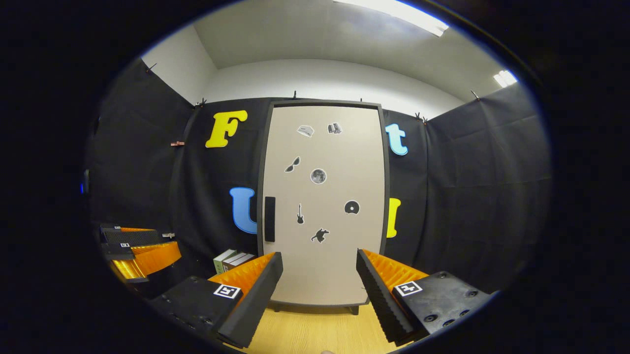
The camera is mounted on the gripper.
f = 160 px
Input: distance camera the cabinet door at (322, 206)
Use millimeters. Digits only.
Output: 443
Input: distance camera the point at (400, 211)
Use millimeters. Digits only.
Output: 989
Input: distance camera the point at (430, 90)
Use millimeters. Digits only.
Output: 1168
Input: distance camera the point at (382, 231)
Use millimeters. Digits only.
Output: 437
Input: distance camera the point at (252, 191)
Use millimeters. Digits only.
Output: 892
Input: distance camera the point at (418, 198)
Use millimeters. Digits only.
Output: 997
